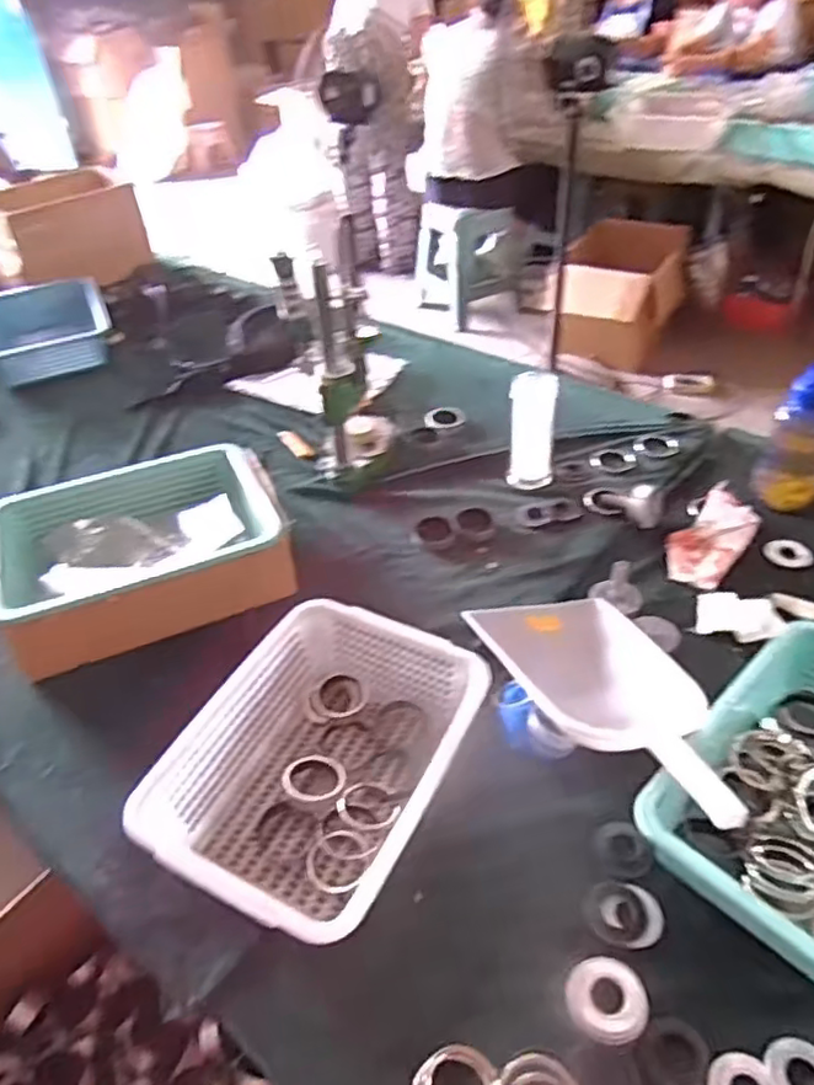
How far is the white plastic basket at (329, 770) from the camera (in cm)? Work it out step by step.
Opposite edges: (385, 616), (222, 902)
True size: about 36.2 cm
Apparent size = sqrt((385 - 222)^2 + (902 - 616)^2) = 329 px
Focal length: about 750 px
Distance from the camera = focal length * true size / apparent size = 750 * 36.2 / 329 = 82.5 cm
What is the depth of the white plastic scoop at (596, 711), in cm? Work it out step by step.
Opposite edges: (497, 608), (739, 829)
True size: about 37.7 cm
Apparent size = sqrt((739 - 497)^2 + (829 - 608)^2) = 328 px
Distance from the camera = focal length * true size / apparent size = 750 * 37.7 / 328 = 86.2 cm
